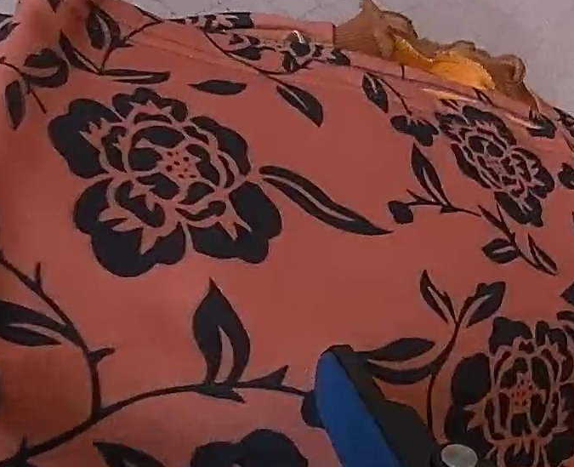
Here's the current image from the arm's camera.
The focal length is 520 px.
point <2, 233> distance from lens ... 0.13 m
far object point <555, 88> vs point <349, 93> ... Point <555, 88>
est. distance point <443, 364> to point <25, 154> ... 0.15 m
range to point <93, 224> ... 0.15 m
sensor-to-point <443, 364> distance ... 0.17 m
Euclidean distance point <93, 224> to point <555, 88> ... 0.42 m
